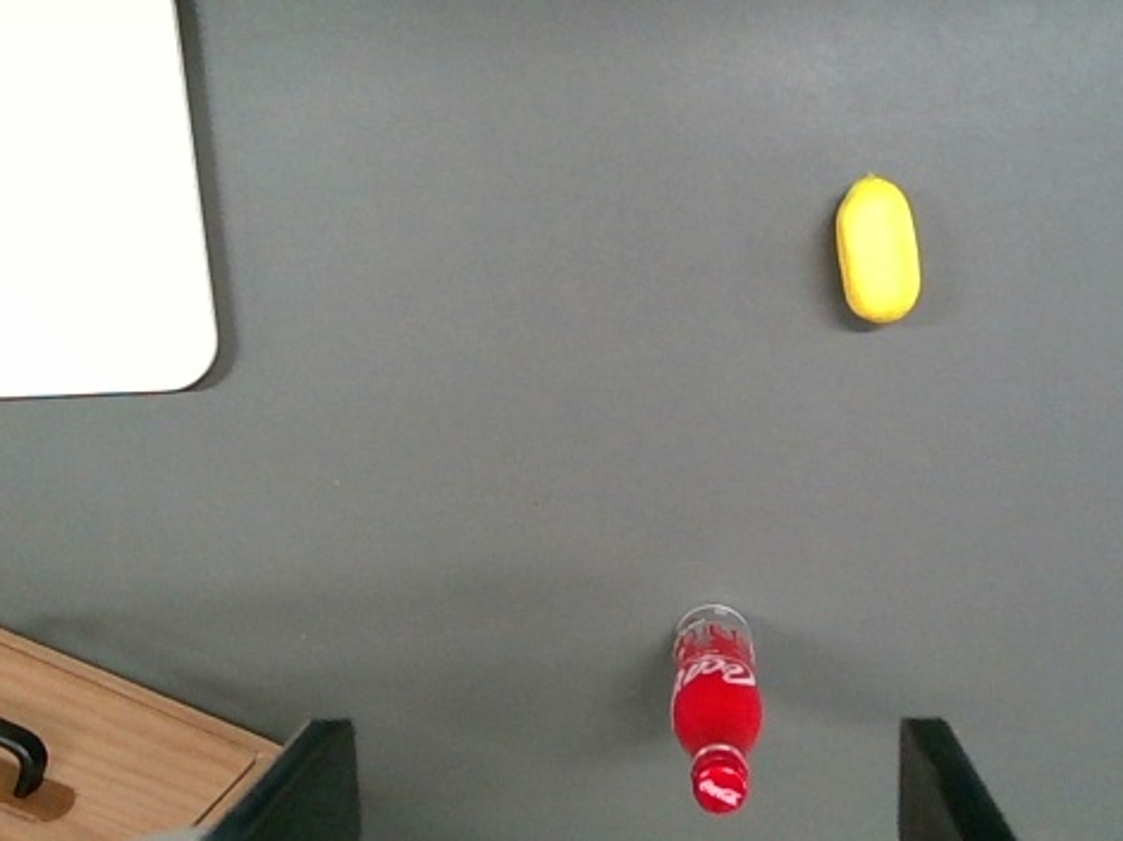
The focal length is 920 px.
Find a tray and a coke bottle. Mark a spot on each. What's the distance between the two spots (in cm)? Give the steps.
Tray: at (44, 180), depth ~ 57.2 cm
Coke bottle: at (715, 696), depth ~ 51.3 cm
Difference in the image plane ~ 51.8 cm
Depth difference = 57.2 - 51.3 = 5.9 cm
Distance = sqrt(difference in the image plane**2 + depth difference**2) = sqrt(51.8**2 + 5.9**2) = 52.1 cm
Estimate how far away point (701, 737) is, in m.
0.492
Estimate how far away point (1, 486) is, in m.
0.611
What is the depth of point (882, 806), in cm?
65.9
